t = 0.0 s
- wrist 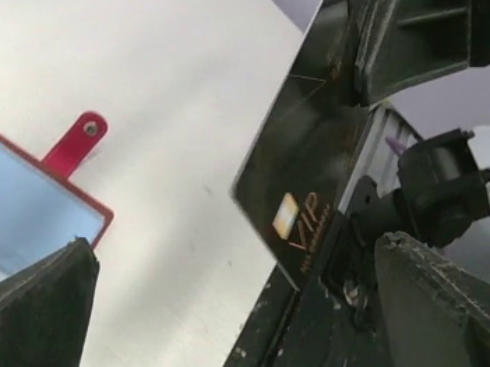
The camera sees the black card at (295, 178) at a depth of 0.154 meters.
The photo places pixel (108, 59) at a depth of 0.478 meters.
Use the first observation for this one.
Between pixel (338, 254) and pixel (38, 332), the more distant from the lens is pixel (338, 254).
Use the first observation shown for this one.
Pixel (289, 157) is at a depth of 0.153 meters.
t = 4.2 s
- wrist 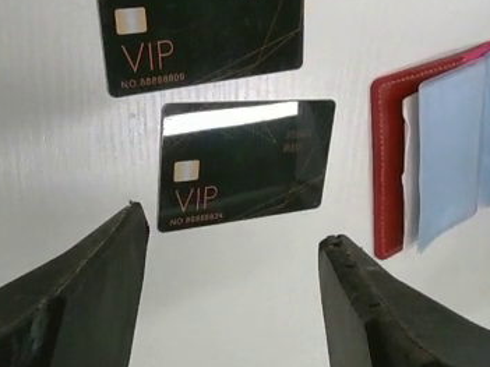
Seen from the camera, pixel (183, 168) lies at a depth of 0.221 meters.
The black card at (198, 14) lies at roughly 0.202 meters from the camera.
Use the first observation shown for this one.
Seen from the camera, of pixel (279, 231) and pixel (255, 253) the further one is pixel (255, 253).
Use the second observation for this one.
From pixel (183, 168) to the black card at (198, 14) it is 0.060 meters.
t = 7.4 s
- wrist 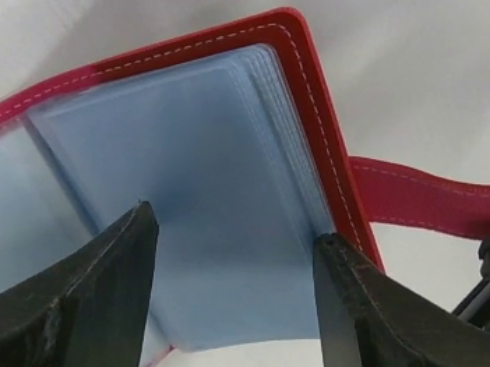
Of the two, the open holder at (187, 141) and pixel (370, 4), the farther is pixel (370, 4).
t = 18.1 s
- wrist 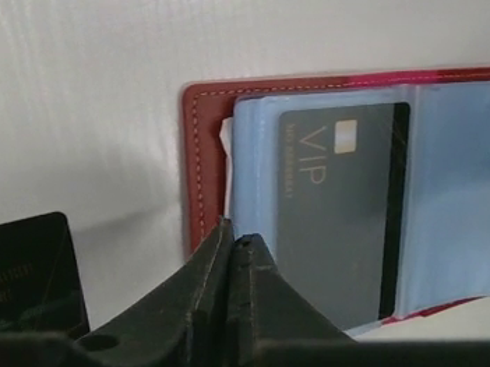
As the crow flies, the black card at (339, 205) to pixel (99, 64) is 0.092 meters.
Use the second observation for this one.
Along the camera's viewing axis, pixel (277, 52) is 0.225 meters out.
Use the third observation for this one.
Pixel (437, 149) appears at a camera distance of 0.242 meters.
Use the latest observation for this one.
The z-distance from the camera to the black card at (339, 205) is 0.190 meters.
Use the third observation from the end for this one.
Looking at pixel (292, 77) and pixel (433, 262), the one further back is pixel (433, 262).
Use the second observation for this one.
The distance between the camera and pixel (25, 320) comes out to 0.087 meters.
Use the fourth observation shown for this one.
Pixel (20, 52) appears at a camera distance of 0.144 meters.
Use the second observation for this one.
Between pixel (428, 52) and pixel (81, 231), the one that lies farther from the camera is pixel (428, 52).
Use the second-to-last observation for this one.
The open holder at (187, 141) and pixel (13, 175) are 0.049 meters apart.
